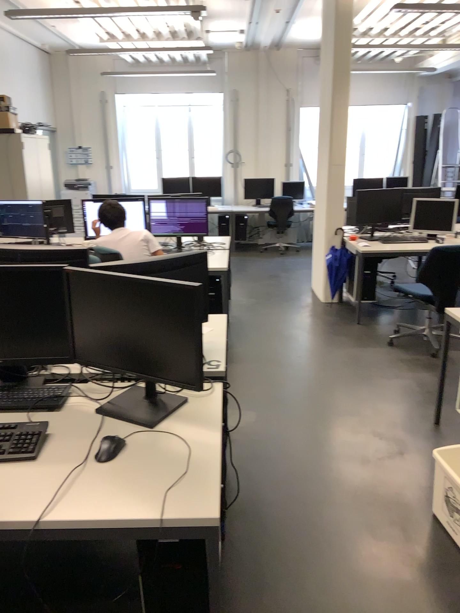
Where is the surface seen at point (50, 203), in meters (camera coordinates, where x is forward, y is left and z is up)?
(4.73, 1.66, 0.89)

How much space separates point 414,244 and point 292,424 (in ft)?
8.40

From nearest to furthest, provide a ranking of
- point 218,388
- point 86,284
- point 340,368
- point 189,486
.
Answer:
1. point 189,486
2. point 86,284
3. point 218,388
4. point 340,368

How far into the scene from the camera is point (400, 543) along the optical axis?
216 centimetres

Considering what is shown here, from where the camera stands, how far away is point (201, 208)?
4.78 m

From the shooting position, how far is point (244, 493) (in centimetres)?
248

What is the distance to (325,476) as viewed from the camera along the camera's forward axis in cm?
260

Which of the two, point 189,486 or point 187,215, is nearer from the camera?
point 189,486

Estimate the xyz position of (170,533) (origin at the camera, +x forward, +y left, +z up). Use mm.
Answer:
(1552, 179, -712)

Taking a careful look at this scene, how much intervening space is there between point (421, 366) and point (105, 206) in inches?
114

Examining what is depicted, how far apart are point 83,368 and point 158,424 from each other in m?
0.50

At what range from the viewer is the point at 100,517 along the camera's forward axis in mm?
1289

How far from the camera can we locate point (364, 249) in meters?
4.88

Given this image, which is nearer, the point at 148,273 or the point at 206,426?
the point at 206,426

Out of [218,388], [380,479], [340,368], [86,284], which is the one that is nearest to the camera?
[86,284]

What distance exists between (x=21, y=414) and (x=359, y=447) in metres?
1.86

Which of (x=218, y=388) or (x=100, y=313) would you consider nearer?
(x=100, y=313)

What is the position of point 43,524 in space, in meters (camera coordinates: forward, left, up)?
(1.27, 0.46, -0.56)

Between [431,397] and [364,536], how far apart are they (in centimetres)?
153

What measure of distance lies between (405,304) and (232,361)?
1.86 meters

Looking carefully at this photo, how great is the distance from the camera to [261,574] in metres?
2.00

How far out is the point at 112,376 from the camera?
2004 mm

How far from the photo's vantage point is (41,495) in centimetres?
135
